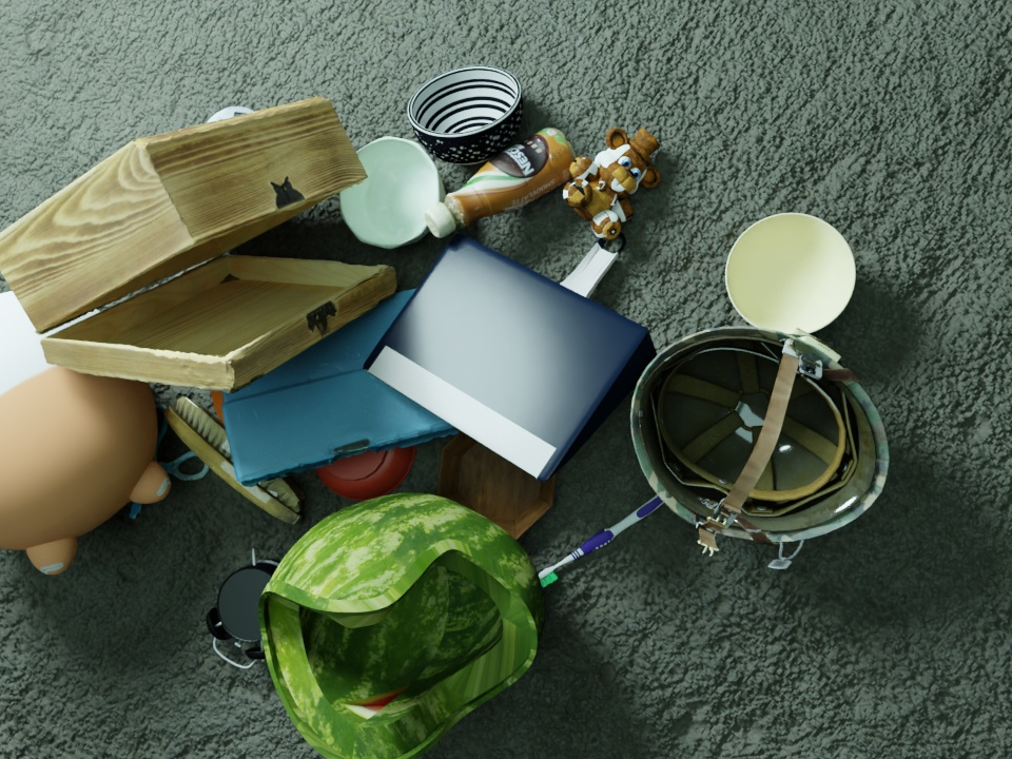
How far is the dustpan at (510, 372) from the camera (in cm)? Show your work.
Edge pixels: (417, 287), (610, 413)
True span across the line of sight ≈ 23.0 cm
Span in pixels = √((610 - 417)² + (413 - 287)²) = 230 px
Focal length ≈ 970 px
Depth = focal length · true span / span in pixels = 970 · 23.0 / 230 = 97.0 cm
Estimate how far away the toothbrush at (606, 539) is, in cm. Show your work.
Edge pixels: (540, 580), (662, 500)
True span across the line of sight ≈ 14.9 cm
Span in pixels = √((662 - 540)² + (580 - 500)²) = 146 px
Depth = focal length · true span / span in pixels = 970 · 14.9 / 146 = 99.0 cm
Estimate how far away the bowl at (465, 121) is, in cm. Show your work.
Edge pixels: (406, 113), (522, 113)
True span across the line of sight ≈ 12.3 cm
Span in pixels = 522 - 406 = 116 px
Depth = focal length · true span / span in pixels = 970 · 12.3 / 116 = 102.9 cm
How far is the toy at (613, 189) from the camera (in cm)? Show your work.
Edge pixels: (576, 213), (658, 141)
True span across the line of sight ≈ 11.2 cm
Span in pixels = √((658 - 576)² + (213 - 141)²) = 109 px
Depth = focal length · true span / span in pixels = 970 · 11.2 / 109 = 99.7 cm
